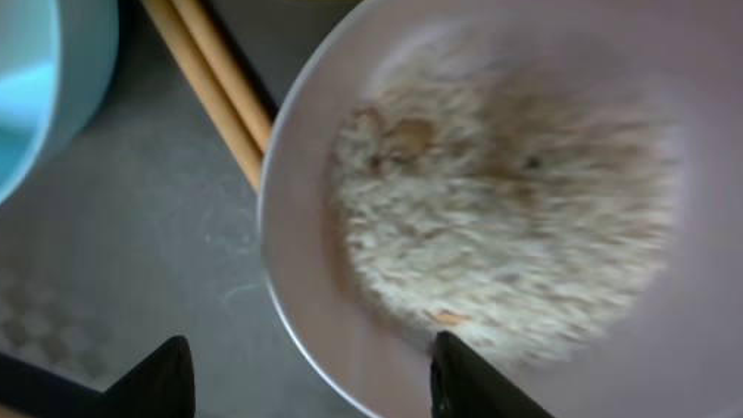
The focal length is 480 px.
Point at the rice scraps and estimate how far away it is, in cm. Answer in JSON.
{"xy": [506, 211], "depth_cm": 14.6}
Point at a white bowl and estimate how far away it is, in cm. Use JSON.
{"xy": [306, 292], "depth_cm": 15.1}
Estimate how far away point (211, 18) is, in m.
0.143
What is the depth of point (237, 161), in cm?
15.3
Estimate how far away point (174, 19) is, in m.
0.141
